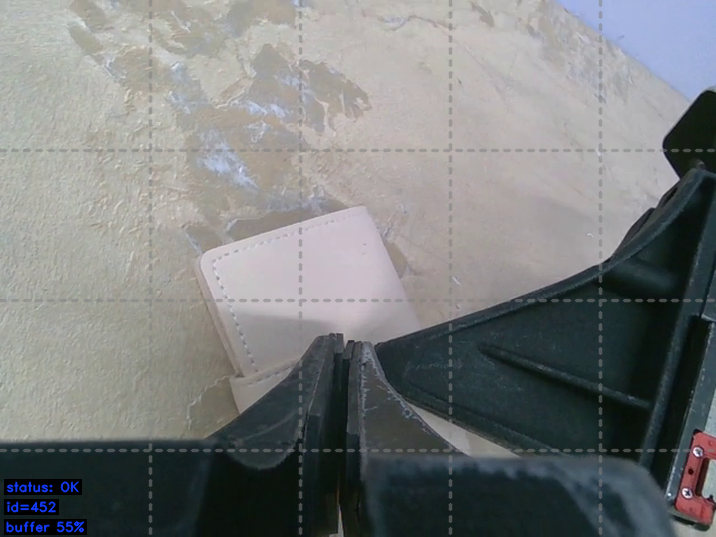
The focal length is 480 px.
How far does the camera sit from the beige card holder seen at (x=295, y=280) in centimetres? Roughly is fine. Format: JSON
{"answer_cm": 15}

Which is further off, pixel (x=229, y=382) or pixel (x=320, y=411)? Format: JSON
{"answer": "pixel (x=229, y=382)"}

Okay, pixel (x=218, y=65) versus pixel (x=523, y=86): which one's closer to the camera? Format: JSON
{"answer": "pixel (x=218, y=65)"}

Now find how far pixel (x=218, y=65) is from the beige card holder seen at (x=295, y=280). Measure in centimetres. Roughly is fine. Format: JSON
{"answer_cm": 11}

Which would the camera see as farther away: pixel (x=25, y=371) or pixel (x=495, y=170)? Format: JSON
{"answer": "pixel (x=495, y=170)"}

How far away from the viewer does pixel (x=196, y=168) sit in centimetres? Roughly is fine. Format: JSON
{"answer_cm": 18}

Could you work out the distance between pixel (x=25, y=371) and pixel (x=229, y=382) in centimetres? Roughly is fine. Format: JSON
{"answer_cm": 6}

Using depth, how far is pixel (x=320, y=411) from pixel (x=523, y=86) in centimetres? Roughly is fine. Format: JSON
{"answer_cm": 31}

